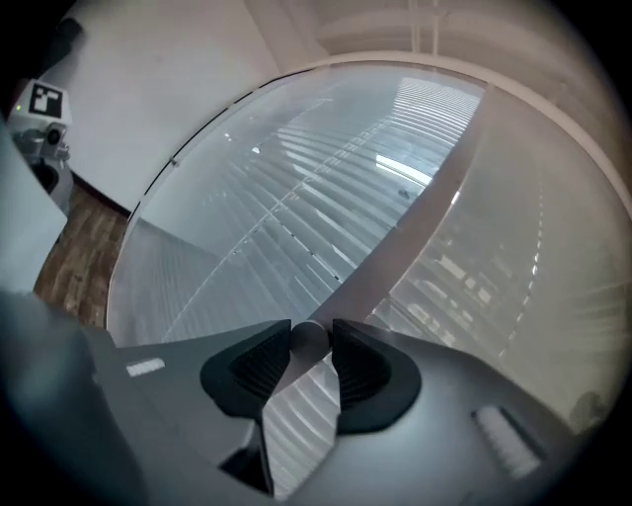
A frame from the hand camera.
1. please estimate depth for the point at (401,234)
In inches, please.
Roughly 5 in
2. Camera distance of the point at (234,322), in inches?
Roughly 7 in
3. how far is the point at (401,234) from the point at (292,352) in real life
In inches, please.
Roughly 5 in
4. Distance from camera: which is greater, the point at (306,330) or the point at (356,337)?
The point at (306,330)
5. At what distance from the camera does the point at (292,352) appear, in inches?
Roughly 4 in
